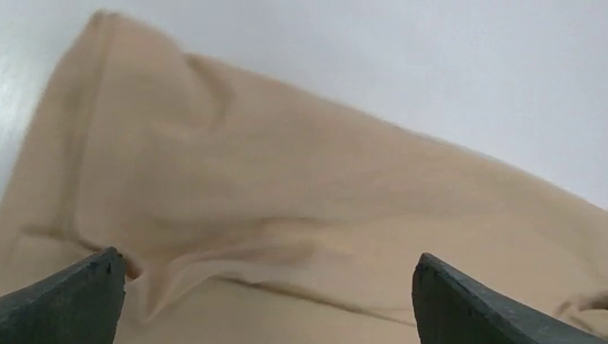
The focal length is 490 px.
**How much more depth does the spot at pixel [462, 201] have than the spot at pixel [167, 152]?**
approx. 3.9 in

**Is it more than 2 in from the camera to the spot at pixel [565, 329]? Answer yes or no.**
yes

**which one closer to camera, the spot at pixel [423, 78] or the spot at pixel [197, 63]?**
the spot at pixel [197, 63]

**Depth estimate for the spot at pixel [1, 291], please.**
approx. 8.0 in

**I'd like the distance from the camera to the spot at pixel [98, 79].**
approx. 8.6 in

